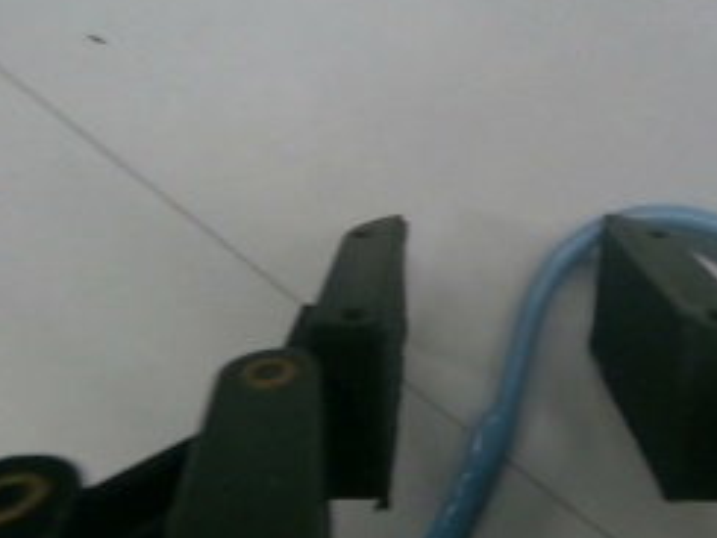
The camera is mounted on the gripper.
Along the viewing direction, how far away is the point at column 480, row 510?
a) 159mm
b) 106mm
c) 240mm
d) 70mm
b) 106mm
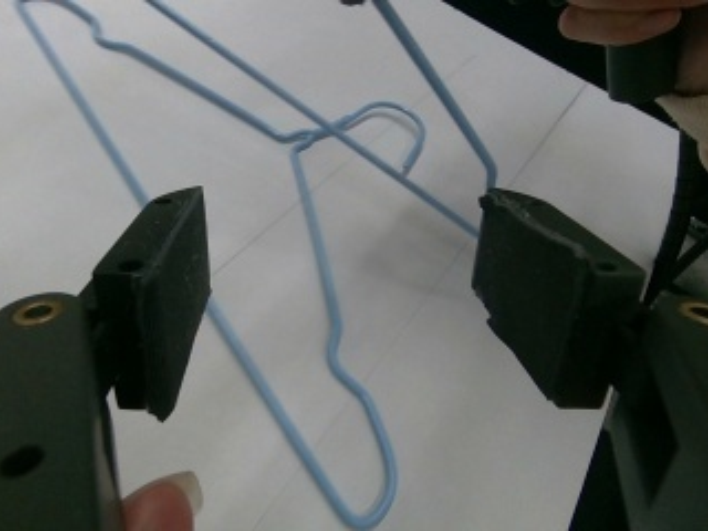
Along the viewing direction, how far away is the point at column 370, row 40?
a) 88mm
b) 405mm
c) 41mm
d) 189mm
b) 405mm
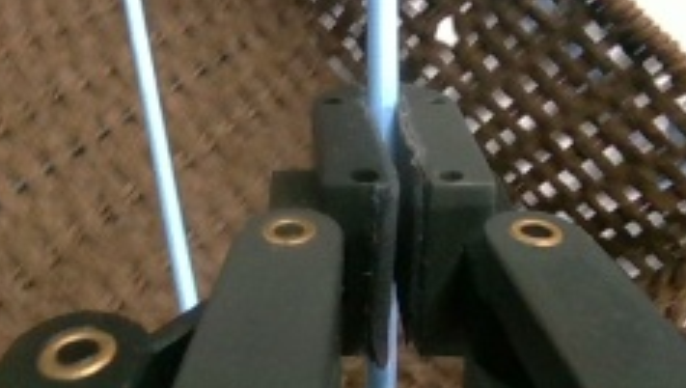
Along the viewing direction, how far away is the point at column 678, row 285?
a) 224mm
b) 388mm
a) 224mm
